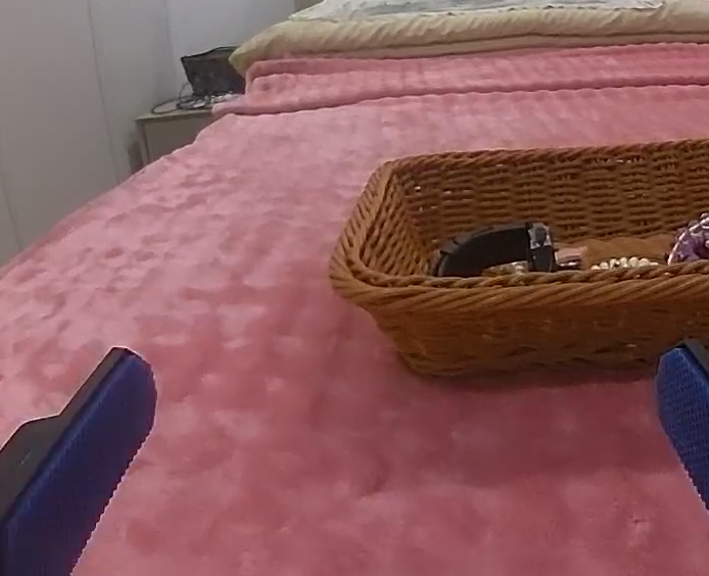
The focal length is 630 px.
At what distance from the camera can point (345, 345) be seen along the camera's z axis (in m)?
0.322

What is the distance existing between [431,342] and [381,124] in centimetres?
59.3

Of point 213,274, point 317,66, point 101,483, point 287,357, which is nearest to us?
point 101,483

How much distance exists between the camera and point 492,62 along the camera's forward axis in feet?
3.451

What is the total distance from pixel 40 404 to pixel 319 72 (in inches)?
37.93

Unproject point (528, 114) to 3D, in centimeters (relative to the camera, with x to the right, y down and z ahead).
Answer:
(22.2, -21.8, 75.9)

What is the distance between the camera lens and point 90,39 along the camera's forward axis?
5.027ft

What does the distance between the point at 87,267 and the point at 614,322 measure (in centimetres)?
37.7

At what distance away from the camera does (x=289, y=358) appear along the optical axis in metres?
0.316

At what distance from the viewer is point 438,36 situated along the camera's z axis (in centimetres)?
111.1

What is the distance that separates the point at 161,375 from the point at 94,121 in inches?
59.69

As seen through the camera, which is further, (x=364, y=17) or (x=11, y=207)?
(x=11, y=207)

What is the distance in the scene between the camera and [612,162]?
1.213ft

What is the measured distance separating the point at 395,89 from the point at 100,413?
0.925 metres

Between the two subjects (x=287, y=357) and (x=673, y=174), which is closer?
(x=287, y=357)

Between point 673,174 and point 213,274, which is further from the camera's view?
point 213,274

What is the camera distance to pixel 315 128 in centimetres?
82.4

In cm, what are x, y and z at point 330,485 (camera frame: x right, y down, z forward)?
(-1.0, 7.5, 23.1)

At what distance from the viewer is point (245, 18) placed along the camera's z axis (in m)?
1.919

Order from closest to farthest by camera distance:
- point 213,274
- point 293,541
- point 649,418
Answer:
point 293,541 < point 649,418 < point 213,274

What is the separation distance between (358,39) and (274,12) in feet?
2.984

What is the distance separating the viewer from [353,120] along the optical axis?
844 millimetres

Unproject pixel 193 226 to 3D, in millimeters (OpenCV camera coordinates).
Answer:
(-135, -49, 515)
